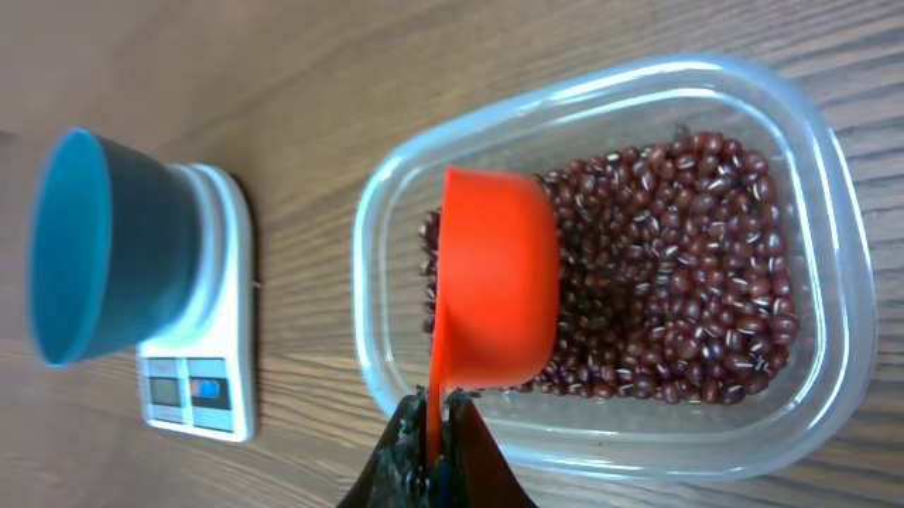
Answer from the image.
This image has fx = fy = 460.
planar end effector move to the orange scoop ... Right by 0.01 meters and up by 0.02 meters
left or right from the gripper to the white scale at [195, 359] ... Left
the blue bowl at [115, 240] horizontal side vs hand ... Left
axial distance tip to the orange scoop ... 0.02 meters
axial distance tip to the blue bowl ... 0.18 meters
the white scale offset from the gripper tips along pointing direction ... 0.22 meters
